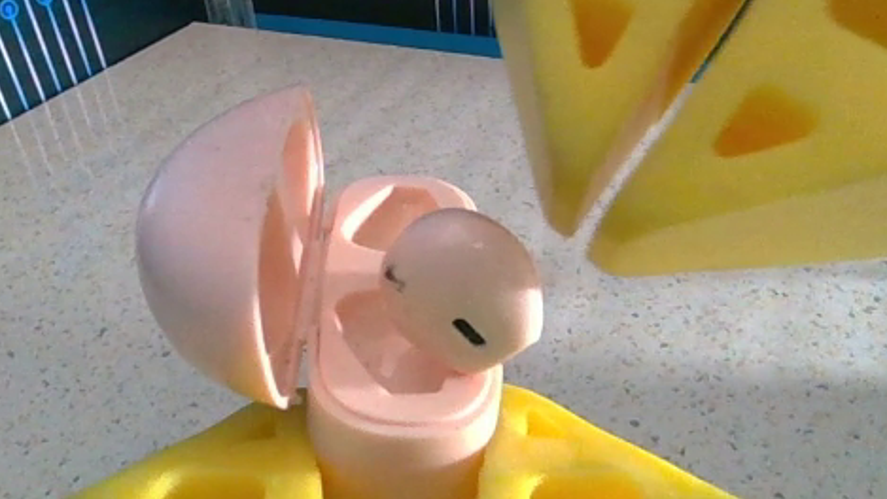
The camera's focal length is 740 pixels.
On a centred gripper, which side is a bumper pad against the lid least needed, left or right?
Right.
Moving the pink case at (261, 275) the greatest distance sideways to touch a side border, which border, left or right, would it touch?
Right.
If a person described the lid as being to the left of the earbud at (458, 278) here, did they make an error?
No.
